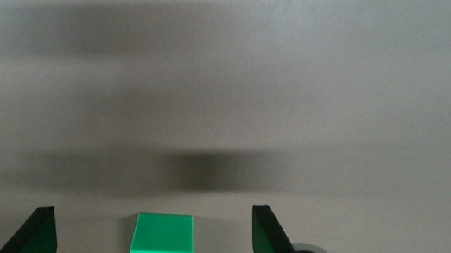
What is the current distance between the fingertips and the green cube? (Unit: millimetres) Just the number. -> 33
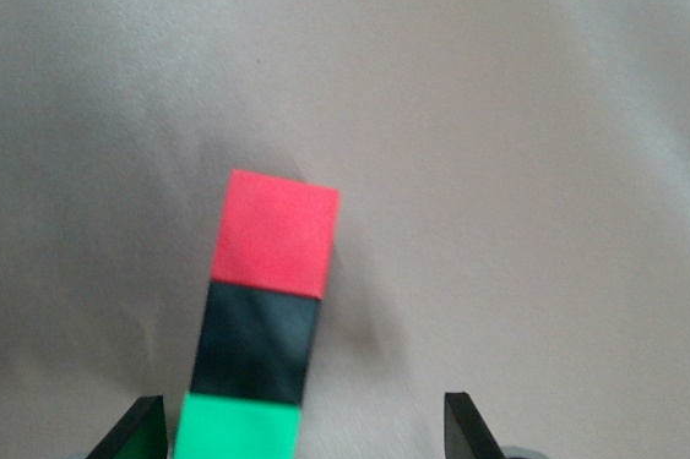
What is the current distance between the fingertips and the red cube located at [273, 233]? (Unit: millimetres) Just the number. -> 64
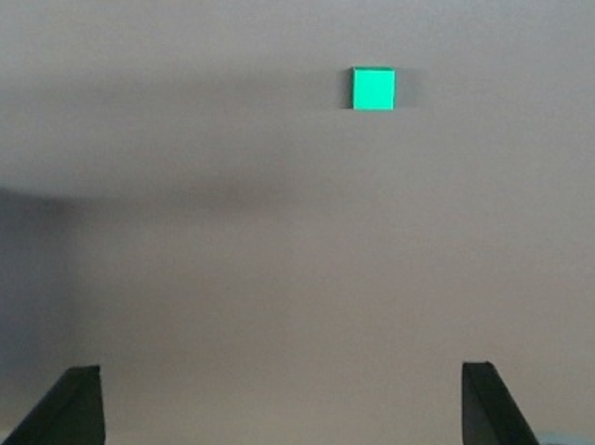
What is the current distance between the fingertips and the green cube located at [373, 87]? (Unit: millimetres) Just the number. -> 395
